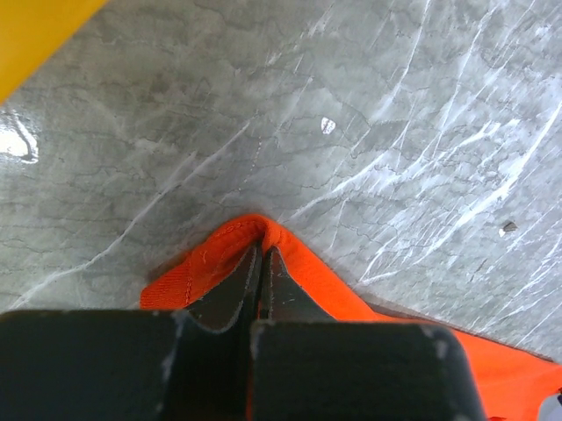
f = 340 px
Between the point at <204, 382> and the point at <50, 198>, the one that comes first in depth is the point at <204, 382>.
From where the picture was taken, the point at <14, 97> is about 94 mm away.
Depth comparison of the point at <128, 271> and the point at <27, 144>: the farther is the point at <128, 271>.
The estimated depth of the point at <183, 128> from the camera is 116 mm.
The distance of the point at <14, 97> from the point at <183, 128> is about 46 mm.
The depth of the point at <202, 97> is 114 mm.
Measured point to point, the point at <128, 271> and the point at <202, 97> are 73 mm apart.
